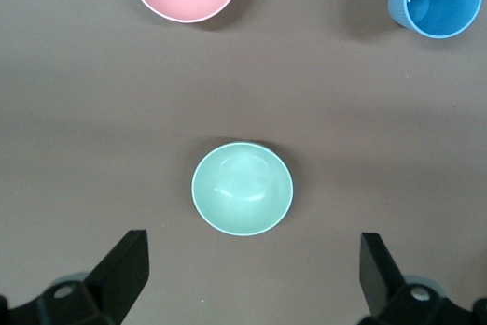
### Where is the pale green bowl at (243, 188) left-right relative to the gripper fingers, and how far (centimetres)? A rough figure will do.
Probably 4 centimetres to the left.

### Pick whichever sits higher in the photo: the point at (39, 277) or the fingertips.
In the photo, the fingertips appear higher than the point at (39, 277).

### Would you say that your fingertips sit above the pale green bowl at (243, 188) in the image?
No.

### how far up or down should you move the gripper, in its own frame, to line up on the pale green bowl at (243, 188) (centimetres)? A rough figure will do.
Move the gripper 10 centimetres down.

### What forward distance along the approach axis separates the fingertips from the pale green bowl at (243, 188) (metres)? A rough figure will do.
0.36 metres more.

